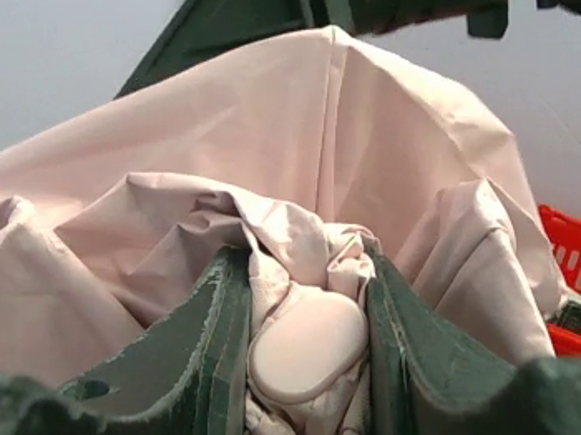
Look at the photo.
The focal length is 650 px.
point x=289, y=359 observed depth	0.109 m
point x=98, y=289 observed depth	0.144 m
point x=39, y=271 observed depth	0.145 m
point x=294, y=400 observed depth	0.105 m
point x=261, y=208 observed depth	0.131 m
